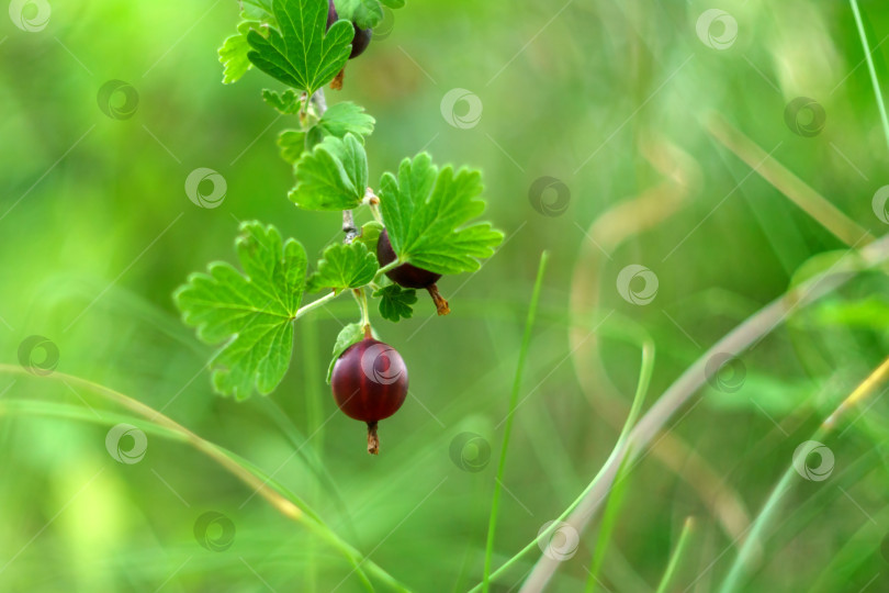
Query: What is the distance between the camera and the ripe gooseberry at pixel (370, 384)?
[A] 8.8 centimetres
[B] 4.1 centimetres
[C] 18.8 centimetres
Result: [C]
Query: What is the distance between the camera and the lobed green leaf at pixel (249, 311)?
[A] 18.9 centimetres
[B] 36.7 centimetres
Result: [A]
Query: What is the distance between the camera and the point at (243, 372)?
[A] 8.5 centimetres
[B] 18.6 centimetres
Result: [B]
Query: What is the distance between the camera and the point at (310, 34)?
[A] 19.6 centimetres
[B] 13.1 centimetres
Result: [A]
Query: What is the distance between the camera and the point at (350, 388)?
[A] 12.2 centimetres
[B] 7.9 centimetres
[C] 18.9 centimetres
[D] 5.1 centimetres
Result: [C]
